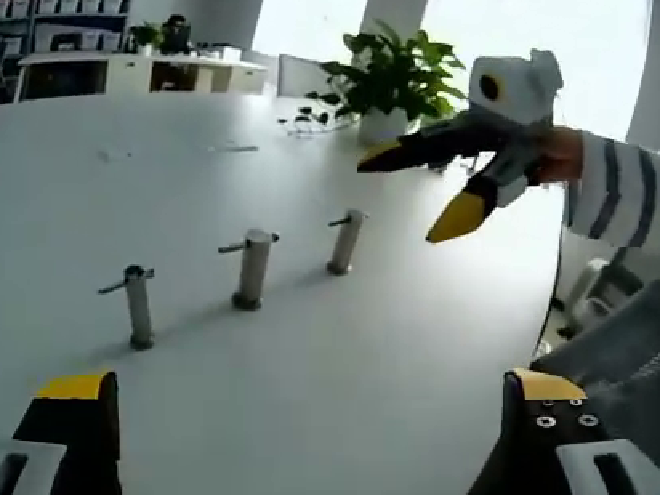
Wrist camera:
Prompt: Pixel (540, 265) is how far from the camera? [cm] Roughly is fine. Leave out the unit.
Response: 53

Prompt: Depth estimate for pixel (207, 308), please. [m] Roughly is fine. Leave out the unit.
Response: 0.26

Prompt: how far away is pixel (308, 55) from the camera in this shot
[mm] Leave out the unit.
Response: 3197

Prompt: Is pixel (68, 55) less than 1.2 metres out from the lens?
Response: Nope

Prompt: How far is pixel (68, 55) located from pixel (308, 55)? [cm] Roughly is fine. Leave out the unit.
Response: 249

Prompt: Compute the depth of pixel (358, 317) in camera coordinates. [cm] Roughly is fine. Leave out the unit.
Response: 30

